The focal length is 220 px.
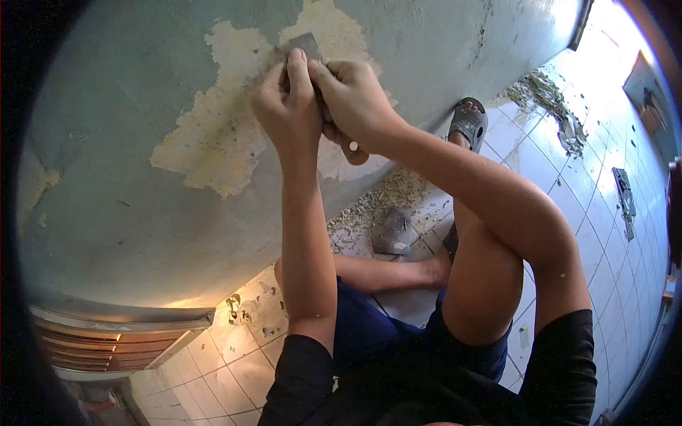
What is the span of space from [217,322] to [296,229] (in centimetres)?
71.7

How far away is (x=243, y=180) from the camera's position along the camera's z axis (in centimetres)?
33.3

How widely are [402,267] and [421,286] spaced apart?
7.7 centimetres

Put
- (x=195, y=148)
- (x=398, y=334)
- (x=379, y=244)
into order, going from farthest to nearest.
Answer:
(x=379, y=244) > (x=398, y=334) > (x=195, y=148)

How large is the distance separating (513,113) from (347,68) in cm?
89.4

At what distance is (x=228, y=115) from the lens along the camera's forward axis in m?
0.23

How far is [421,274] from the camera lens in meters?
0.53

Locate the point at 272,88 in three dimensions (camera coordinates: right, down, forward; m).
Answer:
(-0.081, -0.130, 0.191)

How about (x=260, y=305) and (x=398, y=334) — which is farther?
(x=260, y=305)

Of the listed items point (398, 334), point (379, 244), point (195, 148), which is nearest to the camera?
point (195, 148)

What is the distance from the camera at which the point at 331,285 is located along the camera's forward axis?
31.2 cm

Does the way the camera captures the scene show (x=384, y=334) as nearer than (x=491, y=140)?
Yes

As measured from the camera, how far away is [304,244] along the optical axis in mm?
270

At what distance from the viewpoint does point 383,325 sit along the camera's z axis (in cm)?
48.8

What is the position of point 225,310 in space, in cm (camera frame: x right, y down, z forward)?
(-45.6, 35.5, 65.0)

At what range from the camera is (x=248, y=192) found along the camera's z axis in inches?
14.38

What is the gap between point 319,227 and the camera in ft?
0.89

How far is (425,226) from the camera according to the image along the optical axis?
0.62m

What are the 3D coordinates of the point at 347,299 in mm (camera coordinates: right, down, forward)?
(-7, 218, 526)

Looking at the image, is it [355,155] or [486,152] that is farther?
[486,152]

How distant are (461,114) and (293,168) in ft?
1.84

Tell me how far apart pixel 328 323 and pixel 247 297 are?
18.81 inches

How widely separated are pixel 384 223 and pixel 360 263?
0.15 m
